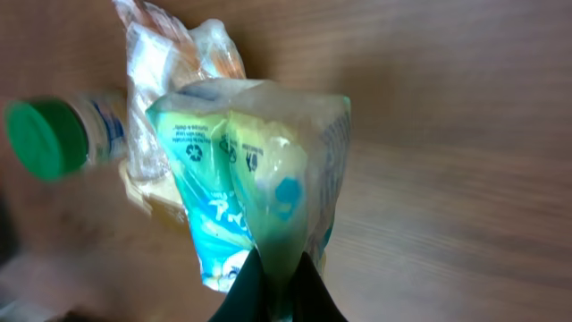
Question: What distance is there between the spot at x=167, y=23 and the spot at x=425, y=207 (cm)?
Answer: My estimate is 23.7 cm.

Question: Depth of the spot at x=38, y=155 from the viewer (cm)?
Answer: Close to 23.2 cm.

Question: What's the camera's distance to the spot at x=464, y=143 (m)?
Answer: I'd say 0.185 m.

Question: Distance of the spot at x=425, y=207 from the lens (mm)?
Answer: Roughly 209 mm from the viewpoint.

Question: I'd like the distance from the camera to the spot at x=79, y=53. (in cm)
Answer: Somewhere near 29.7 cm.

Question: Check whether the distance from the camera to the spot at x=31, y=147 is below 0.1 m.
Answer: No.

